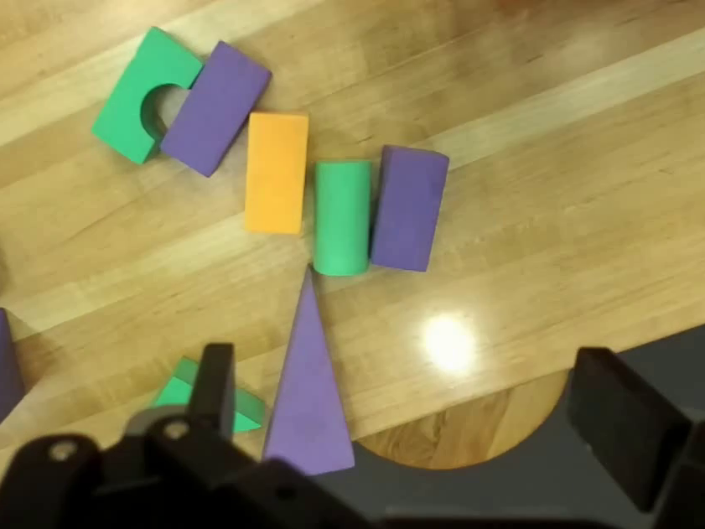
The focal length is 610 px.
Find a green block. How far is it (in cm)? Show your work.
Position in the image: (163, 65)
Edges: (116, 149), (178, 43)
Size in pixels = sqrt((178 - 116)**2 + (149 - 43)**2) = 123 px
True size ~ 7.6 cm
Distance from the camera = focal length * true size / size in pixels = 610 * 7.6 / 123 = 37.7 cm
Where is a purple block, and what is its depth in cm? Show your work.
Position in the image: (234, 78)
Edges: (183, 162), (246, 56)
Size in pixels = sqrt((246 - 183)**2 + (162 - 56)**2) = 123 px
True size ~ 7.5 cm
Distance from the camera = focal length * true size / size in pixels = 610 * 7.5 / 123 = 37.2 cm
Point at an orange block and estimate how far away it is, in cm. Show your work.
Position in the image: (278, 128)
Edges: (272, 232), (278, 114)
Size in pixels = sqrt((278 - 272)**2 + (232 - 114)**2) = 118 px
True size ~ 7.3 cm
Distance from the camera = focal length * true size / size in pixels = 610 * 7.3 / 118 = 37.7 cm
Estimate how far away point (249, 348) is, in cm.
46.3
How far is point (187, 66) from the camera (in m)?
0.376
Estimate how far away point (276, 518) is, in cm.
8.4
